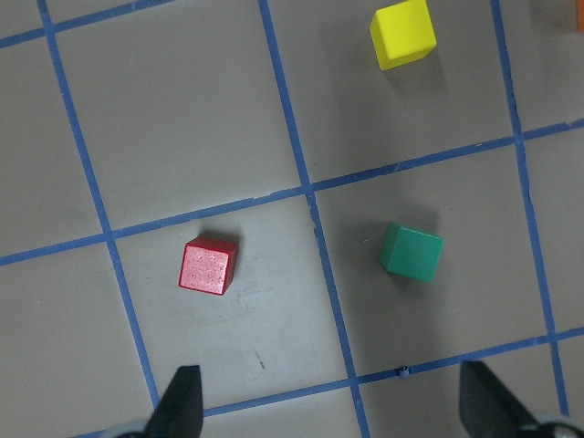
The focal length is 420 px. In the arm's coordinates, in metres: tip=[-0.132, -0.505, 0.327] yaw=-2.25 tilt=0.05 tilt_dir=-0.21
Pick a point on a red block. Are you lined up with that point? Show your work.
Red block: pixel (208, 266)
Going straight down, the gripper lands at: (313, 250)
Gap right in the image ≈ -0.112 m
Gap up in the image ≈ -0.009 m
Image right, in the arm's axes = (cos(yaw), sin(yaw)) = (cos(-2.25), sin(-2.25)) = (-0.628, -0.778)
Image up, in the arm's axes = (-sin(yaw), cos(yaw)) = (0.778, -0.628)
Move = gap right × image right + gap up × image up = -0.112 × (-0.628, -0.778) + (-0.009) × (0.778, -0.628) = (0.063, 0.093) m
Goal = tip + move = (-0.132, -0.505) + (0.063, 0.093) = (-0.069, -0.412) m
Length of the move = √(0.063² + 0.093²) = 0.112 m
Lined up (within 0.02 m)? 0.112 ≥ 0.02, so no
